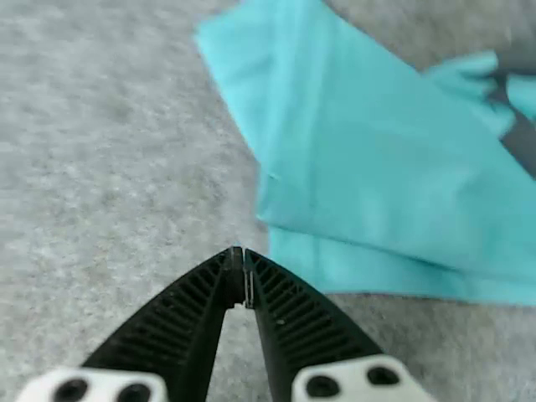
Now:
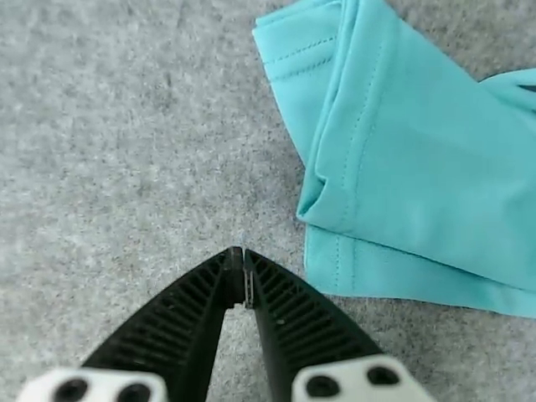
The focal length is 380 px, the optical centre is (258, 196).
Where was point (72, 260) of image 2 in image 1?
[43, 273]
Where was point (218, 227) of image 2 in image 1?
[183, 232]
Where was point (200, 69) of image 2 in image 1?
[151, 78]
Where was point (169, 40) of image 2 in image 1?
[118, 52]
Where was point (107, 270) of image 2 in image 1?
[78, 281]
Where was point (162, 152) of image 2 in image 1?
[122, 161]
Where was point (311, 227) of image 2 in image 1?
[273, 226]
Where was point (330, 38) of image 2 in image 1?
[275, 40]
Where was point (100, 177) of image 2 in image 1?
[63, 189]
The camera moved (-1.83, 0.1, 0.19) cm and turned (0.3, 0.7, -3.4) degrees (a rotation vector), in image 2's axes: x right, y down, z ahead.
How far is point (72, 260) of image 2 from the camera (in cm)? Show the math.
In image 1: (43, 273)
Lens distortion: small
Without the rotation = (43, 273) rotated by (-0.3, -0.7, 3.4) degrees = (32, 262)
Parallax in x = 32 - 72 = -40 px
Pixels from centre = 32 - 258 = -226 px
Depth = (focal length * move right - pixels from centre * move ahead) / parallax = (380 * (-1.83) - (-226) * 0.19) / (-40) = (-695.4 - (-42.94)) / (-40) = -652.46 / (-40) = 16.3 cm
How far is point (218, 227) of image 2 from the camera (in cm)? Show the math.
In image 1: (183, 232)
Lens distortion: small
Without the rotation = (183, 232) rotated by (-0.3, -0.7, 3.4) degrees = (176, 229)
Parallax in x = 176 - 218 = -42 px
Pixels from centre = 176 - 258 = -82 px
Depth = (focal length * move right - pixels from centre * move ahead) / parallax = (380 * (-1.83) - (-82) * 0.19) / (-42) = (-695.4 - (-15.58)) / (-42) = -679.82 / (-42) = 16.2 cm
